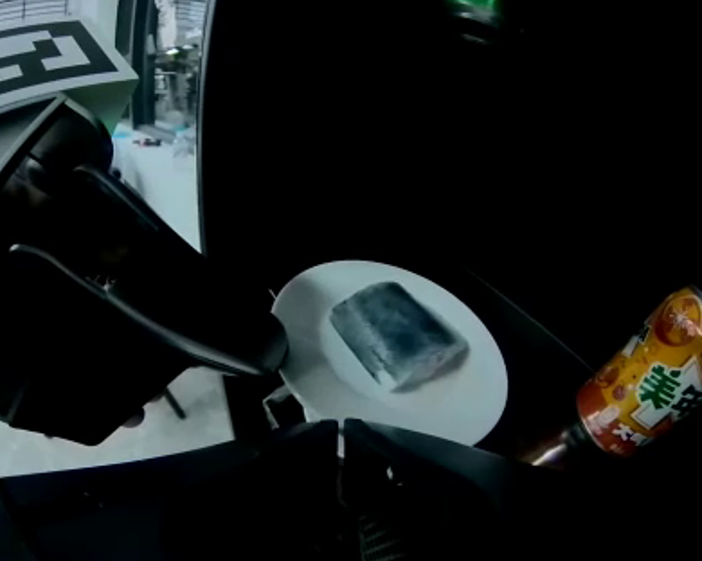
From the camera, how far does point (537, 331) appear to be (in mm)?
249

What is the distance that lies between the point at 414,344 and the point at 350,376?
0.039m

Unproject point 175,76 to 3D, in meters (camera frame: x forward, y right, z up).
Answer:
(1.549, -1.284, 1.541)

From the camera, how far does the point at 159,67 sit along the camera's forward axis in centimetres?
163.3

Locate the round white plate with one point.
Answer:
(472, 382)

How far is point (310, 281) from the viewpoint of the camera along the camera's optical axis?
17.4 centimetres

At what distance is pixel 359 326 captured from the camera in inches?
5.86

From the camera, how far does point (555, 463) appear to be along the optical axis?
166 mm

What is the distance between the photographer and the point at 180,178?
3.872 ft

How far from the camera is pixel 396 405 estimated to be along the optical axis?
0.131m

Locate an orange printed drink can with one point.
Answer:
(661, 371)

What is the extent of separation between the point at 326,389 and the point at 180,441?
0.764m

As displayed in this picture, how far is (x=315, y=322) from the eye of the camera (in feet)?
0.498

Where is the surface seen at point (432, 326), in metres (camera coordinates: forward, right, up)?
(0.156, 0.048, -0.027)
